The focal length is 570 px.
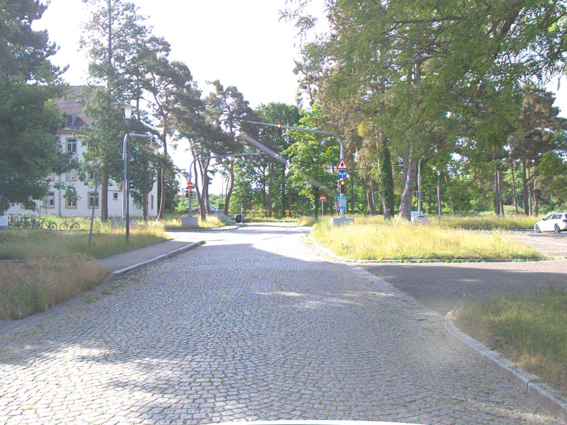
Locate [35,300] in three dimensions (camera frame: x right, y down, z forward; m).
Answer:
(-4.17, 1.41, 9.70)

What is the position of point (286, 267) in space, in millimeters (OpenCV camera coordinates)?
(84, 1428, 15529)

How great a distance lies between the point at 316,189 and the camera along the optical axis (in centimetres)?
6881

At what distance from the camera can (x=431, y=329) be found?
8.00 meters

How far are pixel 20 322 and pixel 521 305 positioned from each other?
7.43m

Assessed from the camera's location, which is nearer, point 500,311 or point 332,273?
point 500,311

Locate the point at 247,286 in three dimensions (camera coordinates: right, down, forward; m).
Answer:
(-0.73, 1.44, 11.65)

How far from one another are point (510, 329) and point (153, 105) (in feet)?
169

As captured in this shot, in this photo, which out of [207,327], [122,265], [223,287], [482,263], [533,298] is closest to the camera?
[207,327]

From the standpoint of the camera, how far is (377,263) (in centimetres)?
1798

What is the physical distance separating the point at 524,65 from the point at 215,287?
6914mm

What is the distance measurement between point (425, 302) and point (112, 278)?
7.19 metres

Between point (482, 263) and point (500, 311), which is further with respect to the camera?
point (482, 263)

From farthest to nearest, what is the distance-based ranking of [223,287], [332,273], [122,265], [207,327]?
[122,265], [332,273], [223,287], [207,327]

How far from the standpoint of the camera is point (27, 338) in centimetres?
756

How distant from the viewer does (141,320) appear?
8.41m

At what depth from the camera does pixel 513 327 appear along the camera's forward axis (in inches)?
261

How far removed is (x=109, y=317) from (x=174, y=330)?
171 cm

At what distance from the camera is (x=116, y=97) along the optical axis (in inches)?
2110

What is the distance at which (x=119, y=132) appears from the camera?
170 feet

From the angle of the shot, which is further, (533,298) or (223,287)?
(223,287)

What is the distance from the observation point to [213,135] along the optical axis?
5815 centimetres

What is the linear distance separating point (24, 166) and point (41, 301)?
4072 mm
